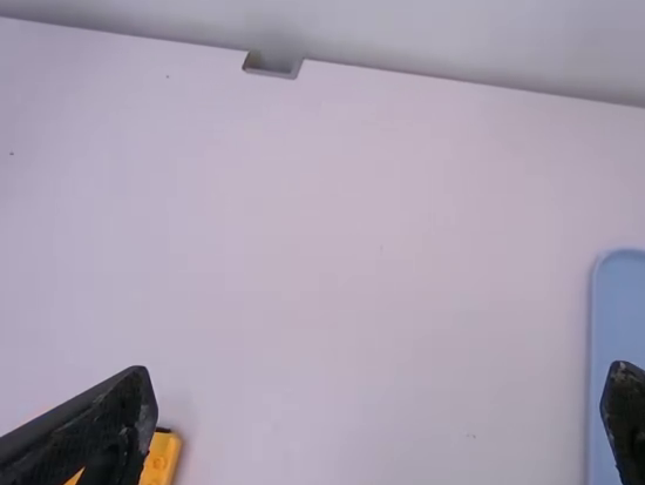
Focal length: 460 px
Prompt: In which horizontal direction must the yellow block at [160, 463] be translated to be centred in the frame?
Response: right

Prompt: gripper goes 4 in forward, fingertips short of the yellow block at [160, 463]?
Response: yes

